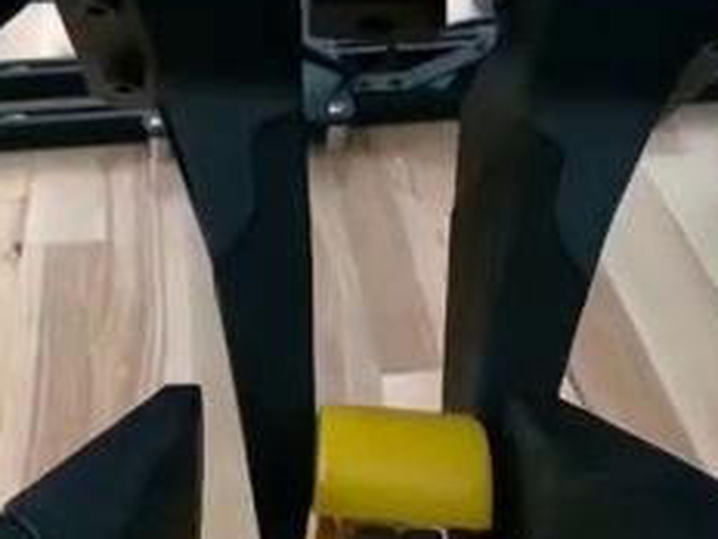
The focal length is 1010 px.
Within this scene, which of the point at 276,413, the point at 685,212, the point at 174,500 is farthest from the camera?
the point at 685,212

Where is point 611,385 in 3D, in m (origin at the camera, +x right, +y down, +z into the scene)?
(0.118, 0.055, 0.487)

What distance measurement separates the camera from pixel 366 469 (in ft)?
0.324

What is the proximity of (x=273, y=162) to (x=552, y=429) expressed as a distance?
4.2cm

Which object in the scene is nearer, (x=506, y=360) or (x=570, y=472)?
(x=570, y=472)

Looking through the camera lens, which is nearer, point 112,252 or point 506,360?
point 506,360

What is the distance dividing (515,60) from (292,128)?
0.028 meters

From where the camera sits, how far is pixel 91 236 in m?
0.547

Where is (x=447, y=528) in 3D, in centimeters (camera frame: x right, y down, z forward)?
(0.9, 2.6, 10.2)

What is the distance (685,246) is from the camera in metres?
0.567

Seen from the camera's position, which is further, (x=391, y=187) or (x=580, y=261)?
(x=391, y=187)

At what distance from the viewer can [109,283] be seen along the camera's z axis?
20.47 inches

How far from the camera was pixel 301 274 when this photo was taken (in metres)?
0.113

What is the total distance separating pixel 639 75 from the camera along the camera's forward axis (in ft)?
0.384

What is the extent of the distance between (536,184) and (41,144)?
1.780ft

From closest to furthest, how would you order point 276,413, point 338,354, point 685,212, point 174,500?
point 174,500, point 276,413, point 338,354, point 685,212

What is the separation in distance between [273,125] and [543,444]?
0.151 feet

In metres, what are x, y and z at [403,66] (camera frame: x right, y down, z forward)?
(0.027, -0.129, 0.647)

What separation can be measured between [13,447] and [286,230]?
1.206ft

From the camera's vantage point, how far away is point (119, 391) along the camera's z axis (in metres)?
0.466

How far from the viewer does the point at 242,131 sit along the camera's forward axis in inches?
4.46

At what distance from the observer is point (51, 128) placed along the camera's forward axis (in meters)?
0.608

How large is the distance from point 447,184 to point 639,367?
0.535 ft
